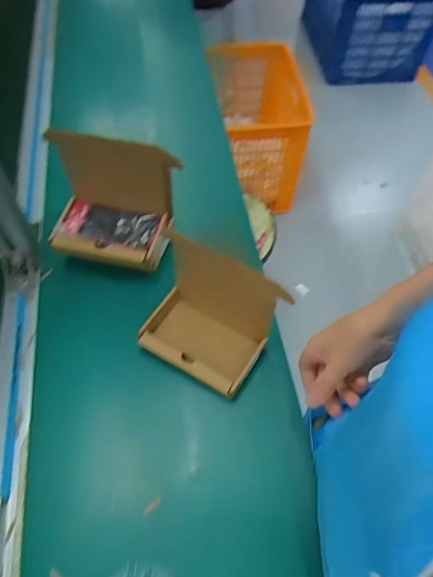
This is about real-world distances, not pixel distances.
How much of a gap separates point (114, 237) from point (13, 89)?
46.9 centimetres

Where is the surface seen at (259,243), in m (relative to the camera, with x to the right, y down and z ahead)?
(0.110, -0.115, 1.080)

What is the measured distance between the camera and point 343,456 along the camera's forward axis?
30.5 cm

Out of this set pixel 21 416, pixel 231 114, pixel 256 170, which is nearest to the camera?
pixel 21 416

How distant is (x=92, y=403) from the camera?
1.892 ft

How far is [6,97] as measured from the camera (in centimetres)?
80.7

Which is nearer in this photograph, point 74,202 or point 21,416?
point 21,416

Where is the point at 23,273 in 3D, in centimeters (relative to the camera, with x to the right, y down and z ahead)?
(-25.5, -2.0, 56.2)

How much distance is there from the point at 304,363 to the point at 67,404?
0.33m

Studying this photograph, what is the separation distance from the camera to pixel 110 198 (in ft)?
1.91

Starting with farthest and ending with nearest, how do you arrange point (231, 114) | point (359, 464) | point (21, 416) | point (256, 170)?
1. point (231, 114)
2. point (256, 170)
3. point (21, 416)
4. point (359, 464)

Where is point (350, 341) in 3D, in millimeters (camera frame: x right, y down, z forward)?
(130, 51, 409)

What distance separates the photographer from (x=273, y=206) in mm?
1841

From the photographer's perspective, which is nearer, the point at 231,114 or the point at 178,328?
the point at 178,328

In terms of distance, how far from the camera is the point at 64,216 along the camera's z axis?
1.827 feet

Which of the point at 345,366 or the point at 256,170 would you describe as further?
the point at 256,170

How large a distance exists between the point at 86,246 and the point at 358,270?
4.556 ft

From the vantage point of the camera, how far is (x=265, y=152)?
163.7cm

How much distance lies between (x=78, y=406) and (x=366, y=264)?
4.615 ft

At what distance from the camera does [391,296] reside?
395 millimetres

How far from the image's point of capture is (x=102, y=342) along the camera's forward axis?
0.60 metres

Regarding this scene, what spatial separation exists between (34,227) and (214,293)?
31.5 cm

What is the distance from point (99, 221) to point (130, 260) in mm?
78
